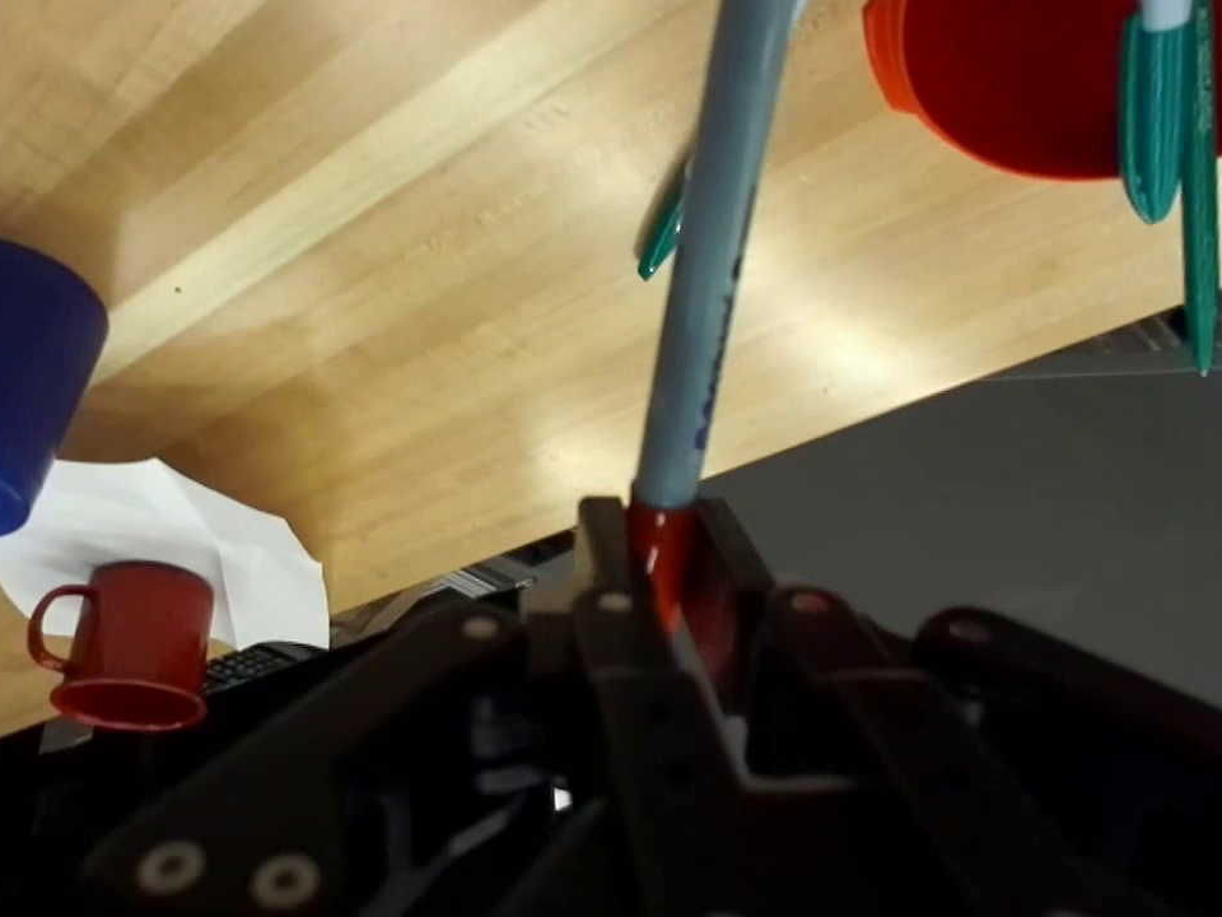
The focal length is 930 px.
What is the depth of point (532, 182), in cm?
34.3
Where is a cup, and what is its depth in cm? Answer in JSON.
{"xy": [131, 670], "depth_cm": 54.3}
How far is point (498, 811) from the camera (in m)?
0.12
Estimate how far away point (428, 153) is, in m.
0.33
